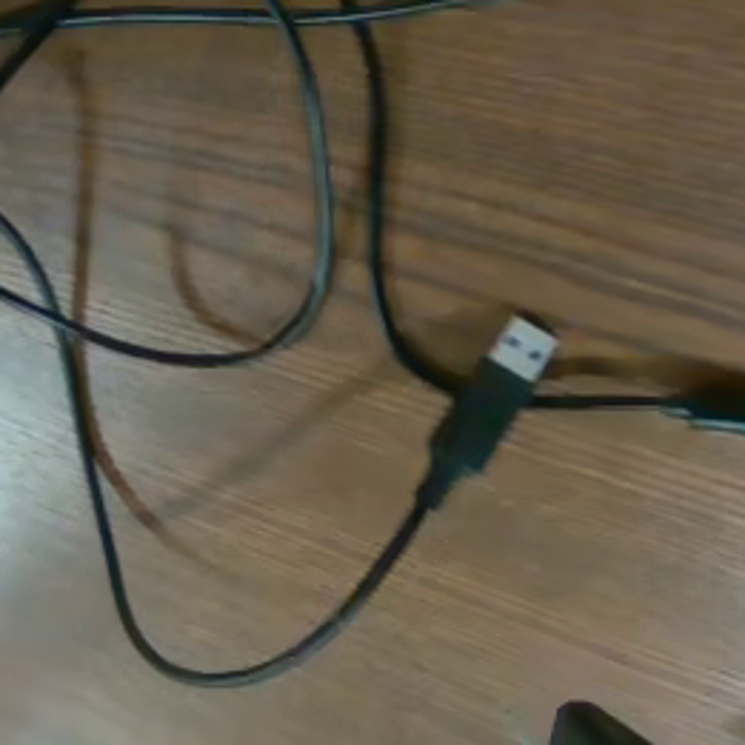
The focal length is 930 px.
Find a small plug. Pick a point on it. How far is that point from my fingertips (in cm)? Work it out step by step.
Where the fingertips would meet: pixel (238, 742), depth ≈ 9.5 cm
Small plug: pixel (492, 401), depth ≈ 22.0 cm
Ahead = object depth − fingertip depth = 22.0 − 9.5 = 12.5 cm
Right of the fingertips ≈ 6.0 cm
Down from the fingertips ≈ -3.5 cm
Distance = √(ahead² + right² + down²) = √(12.5² + 6.0² + (-3.5)²) = 14.3 cm
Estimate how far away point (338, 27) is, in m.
0.22
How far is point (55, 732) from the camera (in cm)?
32.8
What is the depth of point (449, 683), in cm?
25.6
